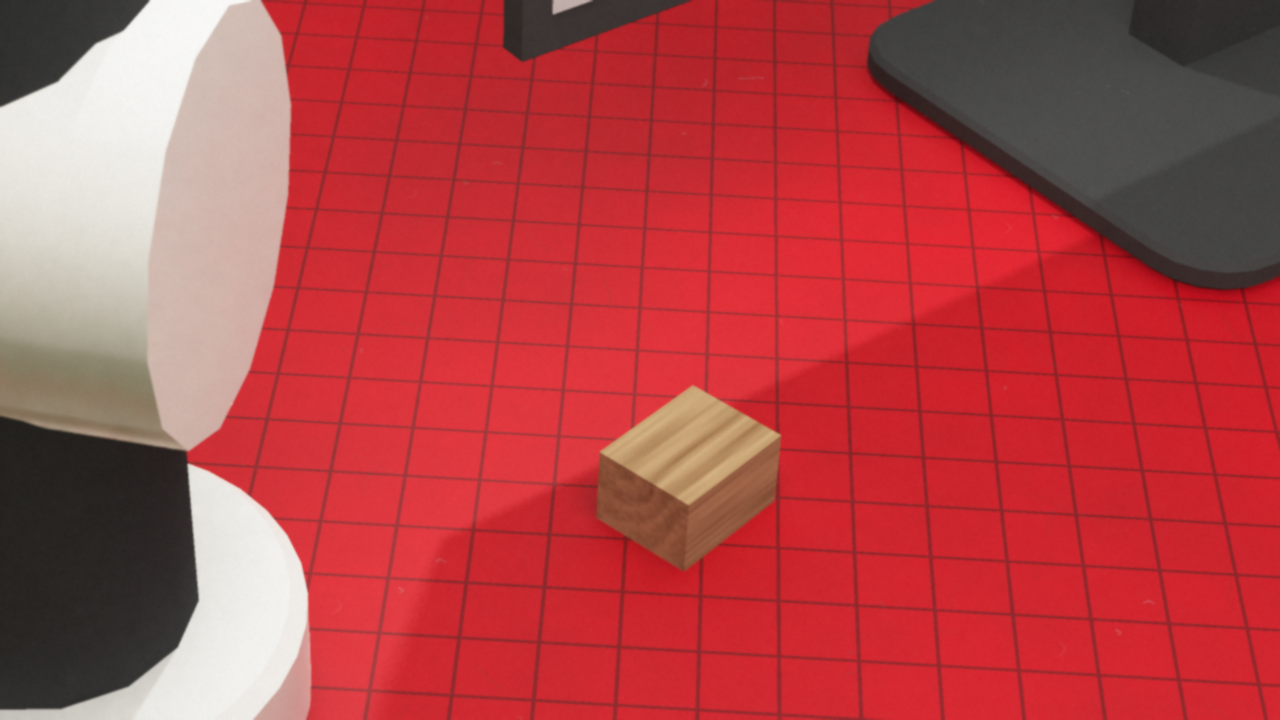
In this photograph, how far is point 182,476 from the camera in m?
0.575

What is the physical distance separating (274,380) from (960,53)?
10.60 inches

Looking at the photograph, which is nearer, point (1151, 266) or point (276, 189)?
point (276, 189)

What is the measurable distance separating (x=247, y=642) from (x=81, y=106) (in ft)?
0.517

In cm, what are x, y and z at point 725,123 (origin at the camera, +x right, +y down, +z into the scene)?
(2.8, -7.6, 83.6)

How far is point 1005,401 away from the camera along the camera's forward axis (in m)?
0.731

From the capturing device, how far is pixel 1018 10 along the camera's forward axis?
34.69 inches

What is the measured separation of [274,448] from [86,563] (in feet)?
0.491

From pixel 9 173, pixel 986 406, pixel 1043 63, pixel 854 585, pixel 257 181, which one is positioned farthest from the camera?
pixel 1043 63

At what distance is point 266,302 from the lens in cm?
56.5

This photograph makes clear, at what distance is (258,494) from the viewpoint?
2.252 feet

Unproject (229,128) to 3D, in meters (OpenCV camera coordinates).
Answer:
(-0.082, -0.046, 0.517)

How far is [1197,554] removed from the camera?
68.5 centimetres

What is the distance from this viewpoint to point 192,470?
64.0 cm

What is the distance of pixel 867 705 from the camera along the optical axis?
2.086ft

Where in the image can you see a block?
[687, 477]

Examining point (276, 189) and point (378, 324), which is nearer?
point (276, 189)

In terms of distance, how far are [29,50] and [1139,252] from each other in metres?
0.402
